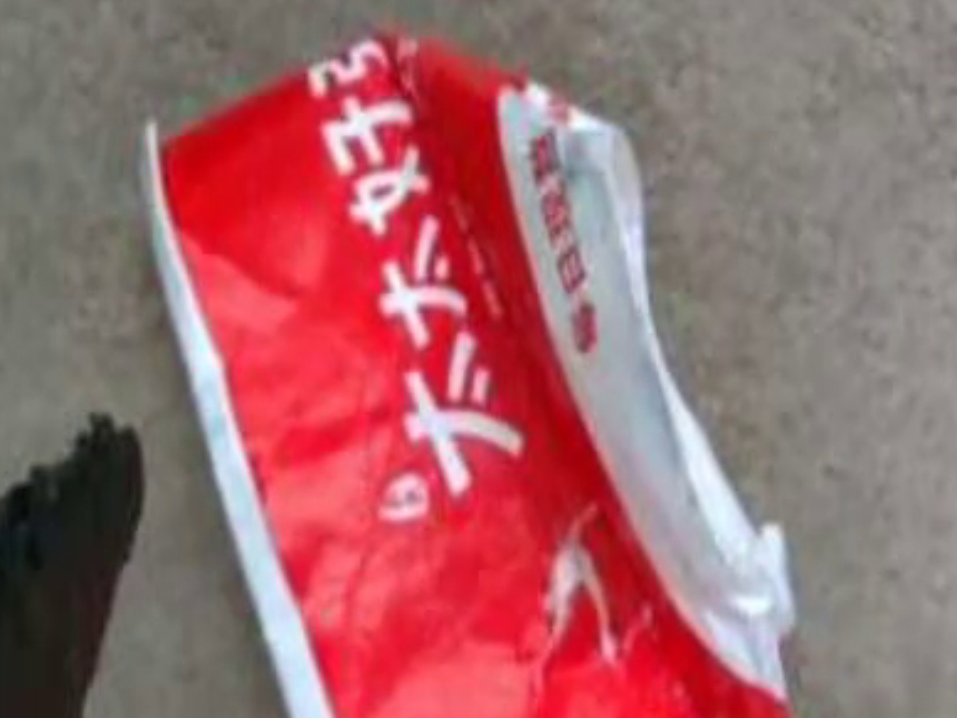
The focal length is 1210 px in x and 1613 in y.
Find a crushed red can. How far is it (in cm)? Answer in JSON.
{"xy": [516, 585], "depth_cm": 23.1}
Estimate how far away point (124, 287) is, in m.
0.25
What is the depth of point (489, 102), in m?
0.23
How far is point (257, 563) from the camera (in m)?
0.23
